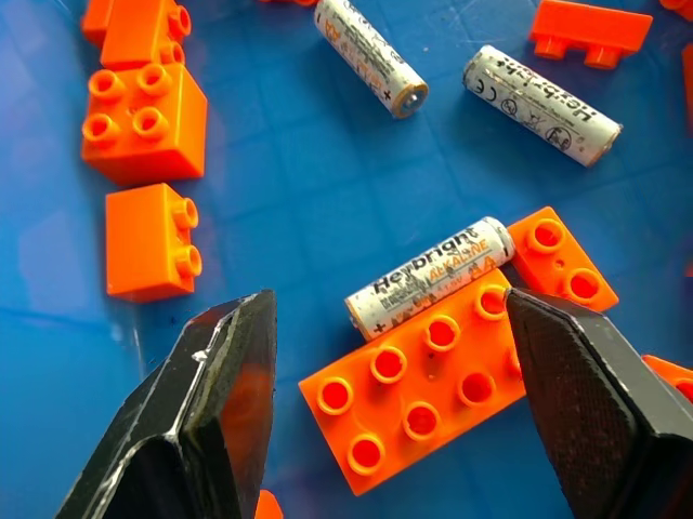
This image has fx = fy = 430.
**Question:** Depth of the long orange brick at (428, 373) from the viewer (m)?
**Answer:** Approximately 0.109 metres.

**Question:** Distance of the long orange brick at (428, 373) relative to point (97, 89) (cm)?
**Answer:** Looks like 13.1 centimetres.

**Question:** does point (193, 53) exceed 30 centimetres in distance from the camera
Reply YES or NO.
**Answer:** NO.

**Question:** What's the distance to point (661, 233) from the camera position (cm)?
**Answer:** Looks like 12.3 centimetres.

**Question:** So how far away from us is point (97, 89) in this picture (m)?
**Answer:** Around 0.132 metres.

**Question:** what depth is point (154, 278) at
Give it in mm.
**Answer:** I'd estimate 119 millimetres.

